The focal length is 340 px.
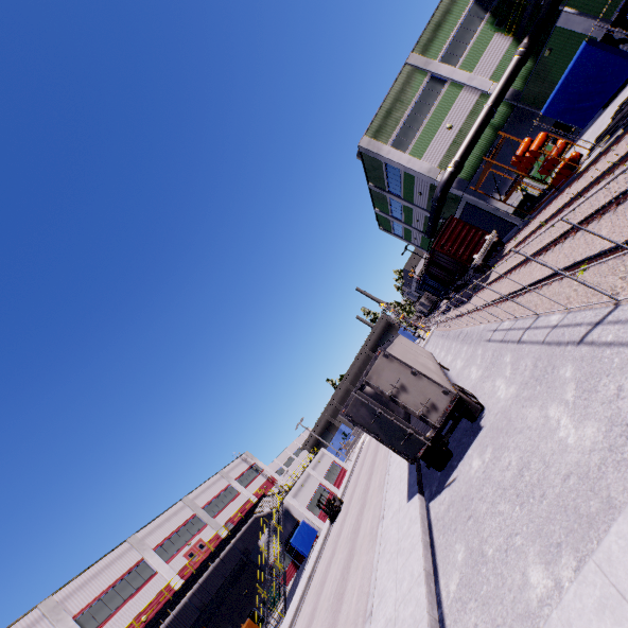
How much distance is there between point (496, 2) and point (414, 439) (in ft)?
119

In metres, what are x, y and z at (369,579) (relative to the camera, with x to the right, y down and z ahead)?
(1.97, 9.29, 11.98)

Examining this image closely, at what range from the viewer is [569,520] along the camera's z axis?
517 centimetres

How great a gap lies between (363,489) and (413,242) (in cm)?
3644

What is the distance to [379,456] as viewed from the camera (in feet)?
92.1

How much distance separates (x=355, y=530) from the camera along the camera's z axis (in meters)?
19.4

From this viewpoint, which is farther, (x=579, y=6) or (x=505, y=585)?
(x=579, y=6)

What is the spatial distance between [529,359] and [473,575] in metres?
5.85

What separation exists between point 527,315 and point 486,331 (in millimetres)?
5271

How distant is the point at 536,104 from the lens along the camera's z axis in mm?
25852

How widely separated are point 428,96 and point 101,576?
160ft

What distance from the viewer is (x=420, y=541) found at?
8.85 metres

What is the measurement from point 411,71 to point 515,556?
34591 mm

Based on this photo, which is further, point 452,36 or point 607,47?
point 452,36

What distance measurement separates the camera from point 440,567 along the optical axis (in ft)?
26.7

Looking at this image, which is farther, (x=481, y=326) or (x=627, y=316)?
(x=481, y=326)

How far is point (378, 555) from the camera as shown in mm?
11565

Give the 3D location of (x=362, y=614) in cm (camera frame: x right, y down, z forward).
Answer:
(153, 937, 1069)

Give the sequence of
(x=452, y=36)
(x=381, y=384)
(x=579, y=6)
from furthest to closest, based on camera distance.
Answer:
(x=452, y=36)
(x=579, y=6)
(x=381, y=384)

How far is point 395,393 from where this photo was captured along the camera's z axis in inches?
439

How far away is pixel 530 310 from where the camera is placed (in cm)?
1060

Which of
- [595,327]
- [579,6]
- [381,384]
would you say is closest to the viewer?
[595,327]

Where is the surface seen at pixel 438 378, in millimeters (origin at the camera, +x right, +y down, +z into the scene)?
(4485, 2287, 12125)
